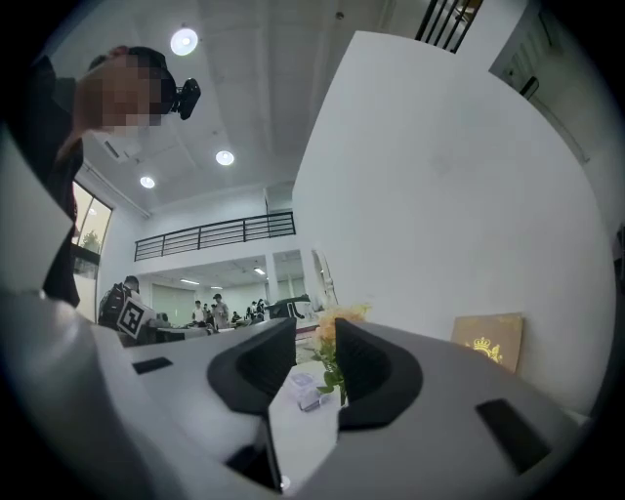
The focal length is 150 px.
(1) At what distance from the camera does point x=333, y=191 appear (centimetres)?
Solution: 100 cm.
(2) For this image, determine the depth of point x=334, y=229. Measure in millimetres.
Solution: Roughly 1104 mm from the viewpoint.
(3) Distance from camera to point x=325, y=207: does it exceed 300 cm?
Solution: no
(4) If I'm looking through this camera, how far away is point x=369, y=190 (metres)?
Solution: Point x=369, y=190 sits about 0.60 m away.
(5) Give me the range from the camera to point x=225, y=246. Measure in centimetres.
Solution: The depth is 394 cm.
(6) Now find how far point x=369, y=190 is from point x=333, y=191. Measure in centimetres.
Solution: I'd say 44 cm.
